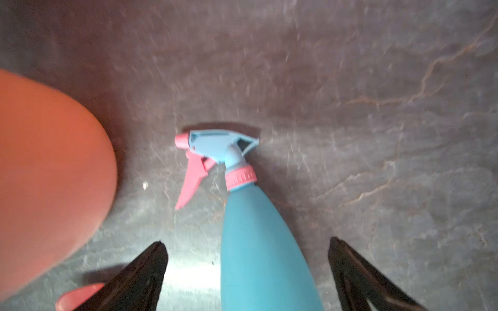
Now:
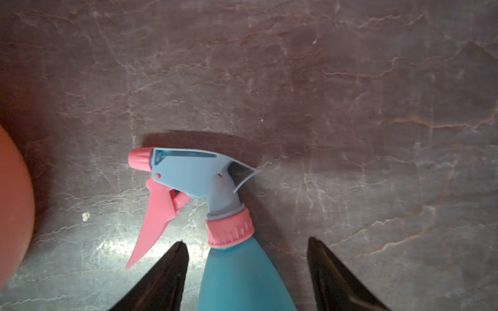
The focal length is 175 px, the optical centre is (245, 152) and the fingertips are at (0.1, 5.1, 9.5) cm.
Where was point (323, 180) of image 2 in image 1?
[304, 148]
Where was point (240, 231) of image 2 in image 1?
[247, 176]
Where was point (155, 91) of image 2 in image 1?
[189, 99]
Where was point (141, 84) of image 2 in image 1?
[181, 96]
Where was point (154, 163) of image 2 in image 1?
[191, 141]
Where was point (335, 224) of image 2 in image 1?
[318, 180]
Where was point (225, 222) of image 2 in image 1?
[236, 171]
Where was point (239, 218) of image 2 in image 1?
[246, 169]
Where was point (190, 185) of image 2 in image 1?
[213, 152]
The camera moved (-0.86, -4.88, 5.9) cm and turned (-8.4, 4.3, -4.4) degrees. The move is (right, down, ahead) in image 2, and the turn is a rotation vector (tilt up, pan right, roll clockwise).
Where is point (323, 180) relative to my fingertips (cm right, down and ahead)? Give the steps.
Match in image 1: (304, 148)
Lens distortion: small
Corrected for the turn = (304, 148) rotated by (8.4, -4.3, 4.4) degrees = (291, 126)
Disparity in y = 126 - 180 = -54 px
Pixels from centre = 126 - 152 = -26 px
Depth = (focal length * move down - pixels from centre * move ahead) / disparity = (175 * (-4.88) - (-26) * 5.9) / (-54) = (-854 - (-153.4)) / (-54) = -700.6 / (-54) = 13.0 cm
Right of the camera = (x - centre x) * depth / focal length = (323 - 245) * 13.0 / 175 = 5.8 cm
Down from the camera = (y - centre y) * depth / focal length = (180 - 152) * 13.0 / 175 = 2.1 cm
Offset = (right, down, depth) - fingertips = (5.8, 2.1, 13.0) - (0.1, 5.1, 9.5) = (5.7, -3.0, 3.5) cm
Between the fingers? no
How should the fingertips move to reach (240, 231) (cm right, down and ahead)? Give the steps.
Match in image 1: (247, 176)
Lens distortion: small
Corrected for the turn = (247, 176) rotated by (8.4, -4.3, 4.4) degrees = (233, 150)
Disparity in y = 150 - 231 = -81 px
Pixels from centre = 150 - 152 = -2 px
Depth = (focal length * move down - pixels from centre * move ahead) / disparity = (175 * (-4.88) - (-2) * 5.9) / (-81) = (-854 - (-11.8)) / (-81) = -842.2 / (-81) = 10.4 cm
Right of the camera: about -0.3 cm
Down from the camera: about 4.4 cm
Offset = (right, down, depth) - fingertips = (-0.3, 4.4, 10.4) - (0.1, 5.1, 9.5) = (-0.4, -0.7, 0.9) cm
Between the fingers? maybe
